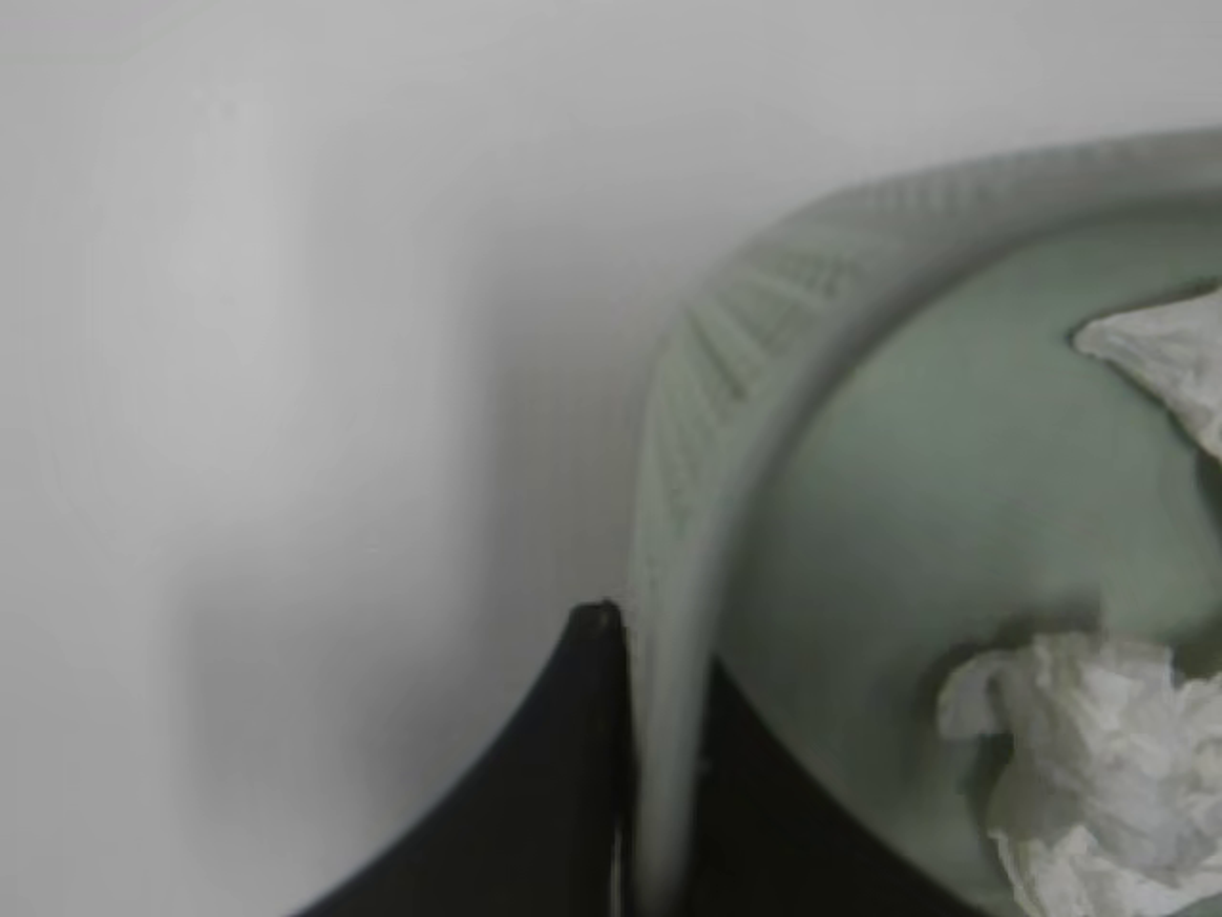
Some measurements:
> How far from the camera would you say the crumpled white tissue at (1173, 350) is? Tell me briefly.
159 mm from the camera.
